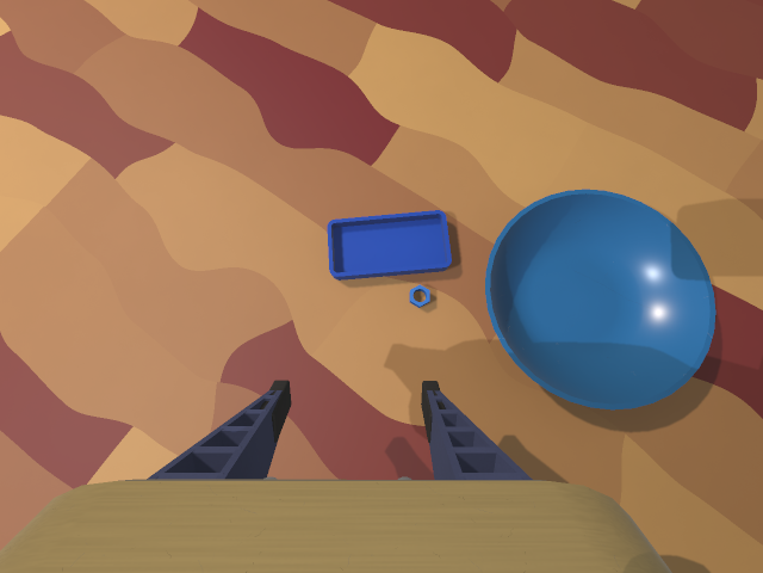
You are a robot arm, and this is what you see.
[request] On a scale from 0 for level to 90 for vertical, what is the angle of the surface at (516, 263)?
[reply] 37 degrees.
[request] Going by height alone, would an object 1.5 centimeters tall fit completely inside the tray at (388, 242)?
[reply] No.
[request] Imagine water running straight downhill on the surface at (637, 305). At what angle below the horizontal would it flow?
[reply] 28 degrees.
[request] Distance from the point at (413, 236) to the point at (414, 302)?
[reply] 4.7 centimeters.
